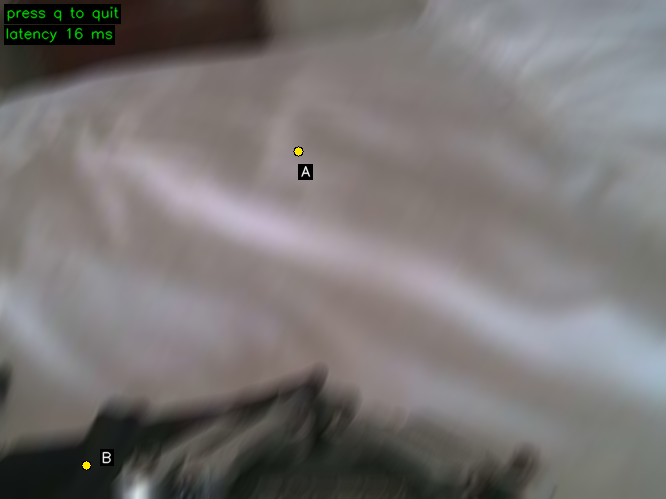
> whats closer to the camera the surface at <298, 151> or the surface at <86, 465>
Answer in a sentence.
Looking at the surface at <298, 151> and the surface at <86, 465>, the camera sits closer to the surface at <86, 465>.
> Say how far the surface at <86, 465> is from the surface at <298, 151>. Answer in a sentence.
distance from the surface at <86, 465> to the surface at <298, 151> is roughly 389 millimeters
